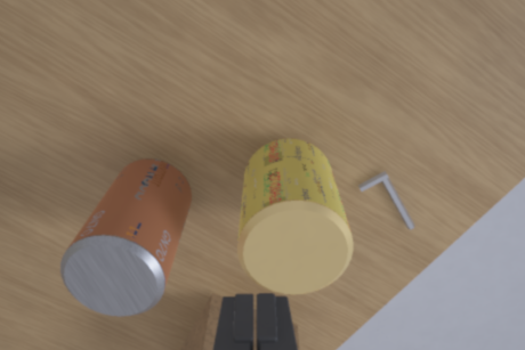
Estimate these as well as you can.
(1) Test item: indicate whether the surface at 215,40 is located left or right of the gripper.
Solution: Left.
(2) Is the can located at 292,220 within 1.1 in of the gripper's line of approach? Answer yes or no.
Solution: No.
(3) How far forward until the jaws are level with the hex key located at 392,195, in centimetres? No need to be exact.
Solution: Approx. 23 cm.
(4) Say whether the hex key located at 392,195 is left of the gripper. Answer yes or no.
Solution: No.
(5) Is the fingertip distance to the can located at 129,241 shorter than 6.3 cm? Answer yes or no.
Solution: No.
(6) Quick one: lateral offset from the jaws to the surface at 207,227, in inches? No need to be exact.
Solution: Left: 2 in.
